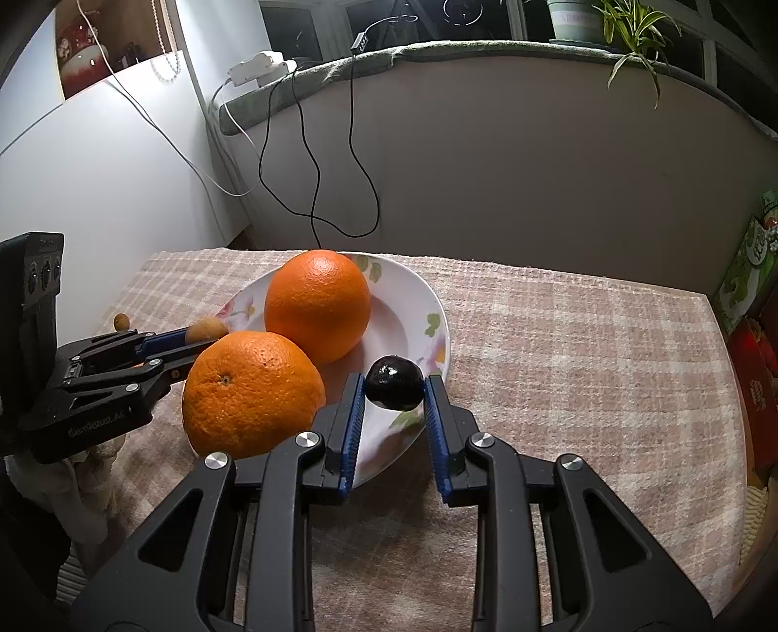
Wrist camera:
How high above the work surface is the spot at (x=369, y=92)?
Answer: 123 millimetres.
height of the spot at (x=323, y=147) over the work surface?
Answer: 37 millimetres.
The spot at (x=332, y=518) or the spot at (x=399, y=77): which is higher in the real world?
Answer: The spot at (x=399, y=77).
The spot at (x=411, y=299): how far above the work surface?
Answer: 27 millimetres.
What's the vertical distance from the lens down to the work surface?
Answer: 159 millimetres.
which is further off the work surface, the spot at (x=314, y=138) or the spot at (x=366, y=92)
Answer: The spot at (x=366, y=92).
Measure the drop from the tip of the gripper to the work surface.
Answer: 42 millimetres.
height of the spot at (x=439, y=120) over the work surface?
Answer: 61 millimetres.
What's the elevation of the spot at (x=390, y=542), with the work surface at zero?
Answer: 0 millimetres.
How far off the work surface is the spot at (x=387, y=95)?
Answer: 112 millimetres.
